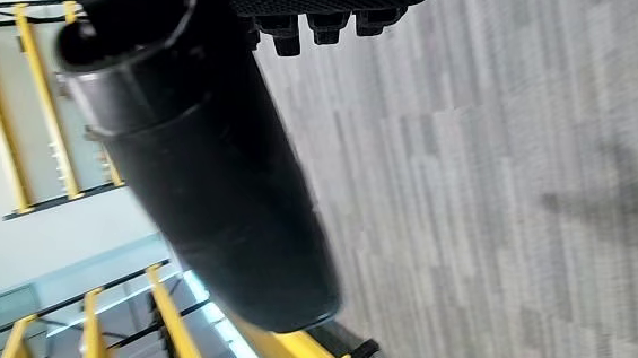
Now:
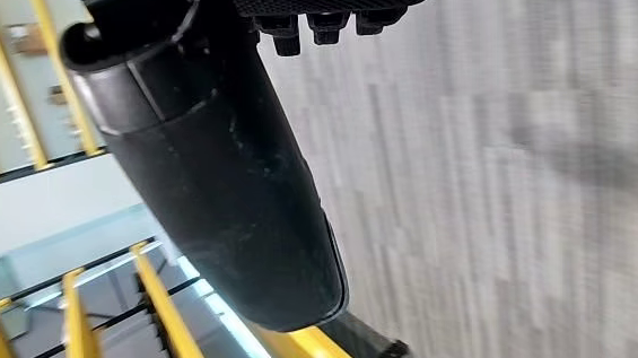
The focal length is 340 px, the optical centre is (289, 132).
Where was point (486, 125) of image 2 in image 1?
[409, 145]
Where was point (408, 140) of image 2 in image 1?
[362, 160]
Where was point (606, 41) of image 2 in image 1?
[468, 81]
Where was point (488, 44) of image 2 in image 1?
[403, 84]
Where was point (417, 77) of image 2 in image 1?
[363, 109]
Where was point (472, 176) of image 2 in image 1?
[406, 186]
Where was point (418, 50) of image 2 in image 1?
[362, 89]
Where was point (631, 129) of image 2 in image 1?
[492, 142]
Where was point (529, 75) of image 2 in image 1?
[428, 106]
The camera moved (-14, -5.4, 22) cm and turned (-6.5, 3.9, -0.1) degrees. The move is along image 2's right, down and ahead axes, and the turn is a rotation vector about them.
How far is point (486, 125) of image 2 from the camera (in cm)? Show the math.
Match in image 1: (409, 145)
Lens distortion: small
Without the rotation = (409, 145) rotated by (6.5, -3.9, 0.1) degrees = (384, 107)
Disparity in x = 384 - 486 = -102 px
Pixels from centre = 384 - 289 = 95 px
Depth = (focal length · move right - pixels from centre · move ahead) / disparity = (340 · (-14) - 95 · 22) / (-102) = (-4760 - 2090) / (-102) = -6850 / (-102) = 67.2 cm
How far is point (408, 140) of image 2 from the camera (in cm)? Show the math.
Match in image 1: (362, 160)
Lens distortion: small
Without the rotation = (362, 160) rotated by (6.5, -3.9, 0.1) degrees = (338, 121)
Disparity in x = 338 - 408 = -70 px
Pixels from centre = 338 - 289 = 49 px
Depth = (focal length · move right - pixels from centre · move ahead) / disparity = (340 · (-14) - 49 · 22) / (-70) = (-4760 - 1078) / (-70) = -5838 / (-70) = 83.4 cm
